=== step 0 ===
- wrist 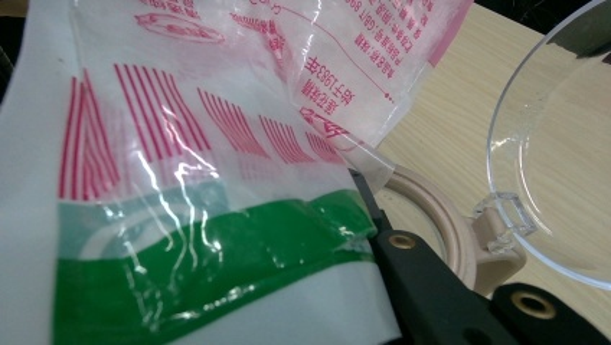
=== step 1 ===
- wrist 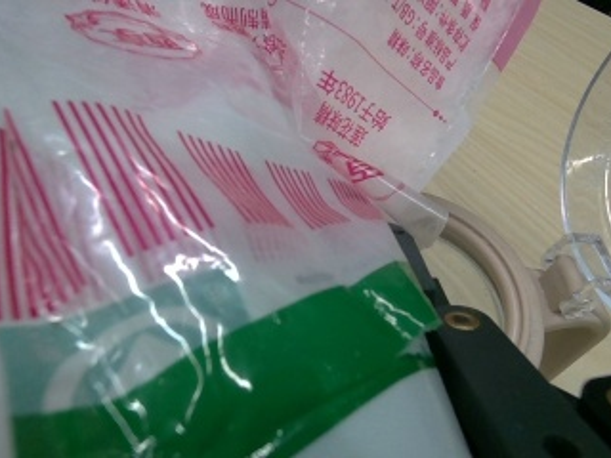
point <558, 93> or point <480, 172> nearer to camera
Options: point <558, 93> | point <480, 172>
point <480, 172>
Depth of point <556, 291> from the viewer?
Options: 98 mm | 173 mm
98 mm
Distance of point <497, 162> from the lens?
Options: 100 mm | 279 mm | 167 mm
279 mm
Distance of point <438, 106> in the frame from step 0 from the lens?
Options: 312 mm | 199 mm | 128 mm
312 mm
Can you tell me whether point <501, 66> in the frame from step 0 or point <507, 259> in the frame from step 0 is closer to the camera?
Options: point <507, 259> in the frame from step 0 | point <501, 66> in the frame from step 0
point <507, 259> in the frame from step 0
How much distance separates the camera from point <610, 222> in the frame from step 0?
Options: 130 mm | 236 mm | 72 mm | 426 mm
236 mm
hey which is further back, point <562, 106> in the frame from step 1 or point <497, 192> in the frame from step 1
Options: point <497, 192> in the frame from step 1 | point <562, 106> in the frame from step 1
point <562, 106> in the frame from step 1
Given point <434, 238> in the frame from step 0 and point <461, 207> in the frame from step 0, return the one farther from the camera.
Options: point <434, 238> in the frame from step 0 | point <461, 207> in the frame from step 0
point <461, 207> in the frame from step 0
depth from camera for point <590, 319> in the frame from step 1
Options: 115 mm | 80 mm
115 mm
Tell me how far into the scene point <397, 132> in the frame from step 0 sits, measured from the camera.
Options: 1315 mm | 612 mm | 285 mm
285 mm
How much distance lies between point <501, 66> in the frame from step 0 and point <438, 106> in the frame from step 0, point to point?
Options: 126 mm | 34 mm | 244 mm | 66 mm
126 mm
